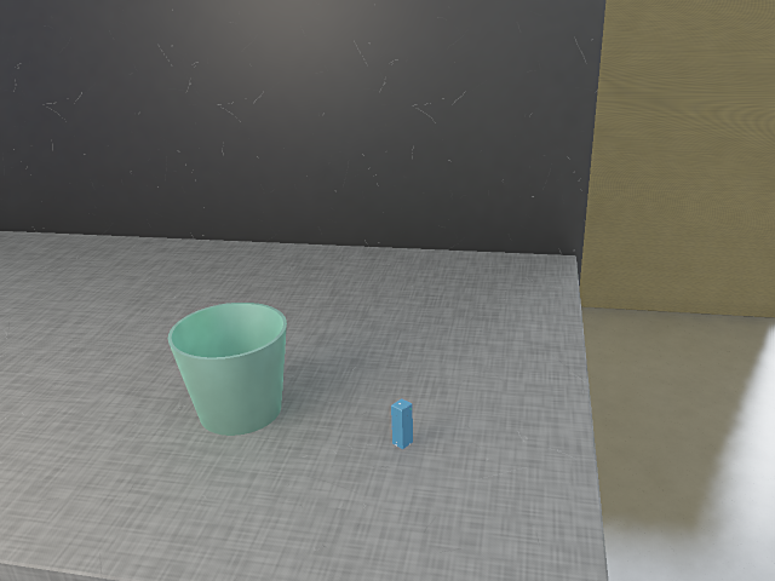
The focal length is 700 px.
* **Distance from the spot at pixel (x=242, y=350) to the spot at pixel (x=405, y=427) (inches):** 9.0 inches
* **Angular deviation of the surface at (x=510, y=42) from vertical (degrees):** 0°
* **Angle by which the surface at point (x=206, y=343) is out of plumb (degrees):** 9°
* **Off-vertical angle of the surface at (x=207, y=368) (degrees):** 9°
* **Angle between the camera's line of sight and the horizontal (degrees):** 26°
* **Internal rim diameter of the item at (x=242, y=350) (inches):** 4.7 inches
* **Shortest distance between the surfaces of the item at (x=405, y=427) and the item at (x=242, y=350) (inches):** 5.2 inches
